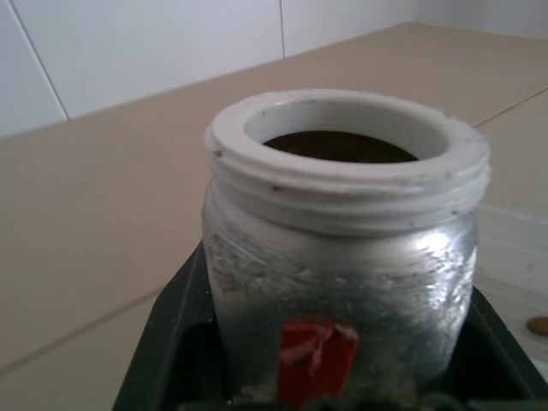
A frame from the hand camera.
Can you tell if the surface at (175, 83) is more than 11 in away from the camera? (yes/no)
yes
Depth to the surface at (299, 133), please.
about 2.7 in
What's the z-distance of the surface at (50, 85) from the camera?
about 17.9 in
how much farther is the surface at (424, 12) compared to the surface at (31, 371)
about 24.2 in
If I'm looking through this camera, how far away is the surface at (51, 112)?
about 18.4 in
